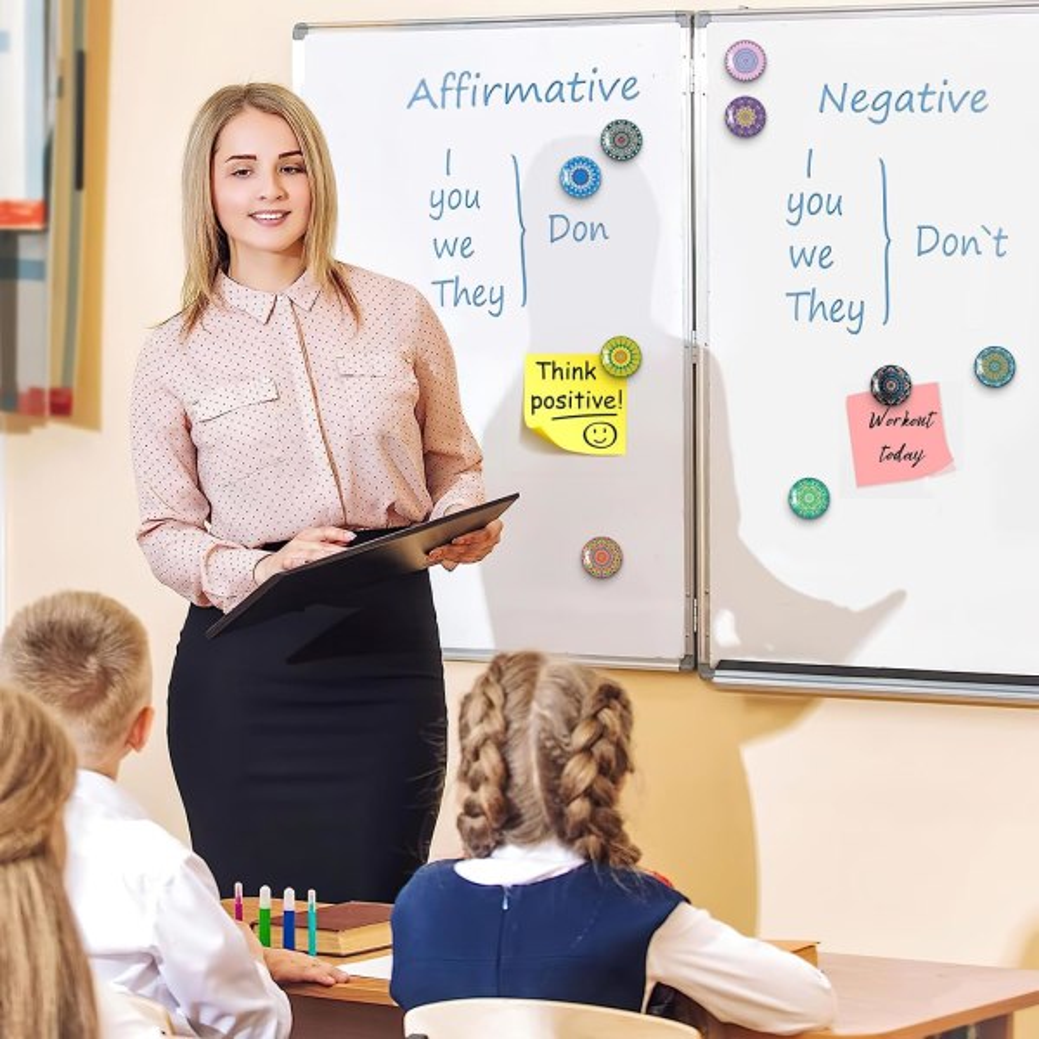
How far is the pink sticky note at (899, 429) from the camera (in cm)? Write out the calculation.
Opposite edges: (849, 443), (945, 429)
True size ≈ 17.3 cm
Size in the image = √((945 − 849)² + (443 − 429)²) = 97 px
Focal length ≈ 3360 px
Depth = focal length × true size ÷ size in the image = 3360 × 17.3 ÷ 97 = 599.3 cm
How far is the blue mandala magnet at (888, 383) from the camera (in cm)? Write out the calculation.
Opposite edges: (890, 364), (890, 407)
True size ≈ 7.8 cm
Size in the image = 407 − 364 = 43 px
Depth = focal length × true size ÷ size in the image = 3360 × 7.8 ÷ 43 = 609.5 cm
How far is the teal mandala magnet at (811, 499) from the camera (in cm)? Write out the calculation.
Opposite edges: (808, 476), (808, 521)
True size ≈ 8.0 cm
Size in the image = 521 − 476 = 45 px
Depth = focal length × true size ÷ size in the image = 3360 × 8.0 ÷ 45 = 597.3 cm
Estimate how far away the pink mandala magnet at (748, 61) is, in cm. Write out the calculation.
Opposite edges: (744, 39), (744, 83)
True size ≈ 8.0 cm
Size in the image = 83 − 39 = 44 px
Depth = focal length × true size ÷ size in the image = 3360 × 8.0 ÷ 44 = 610.9 cm
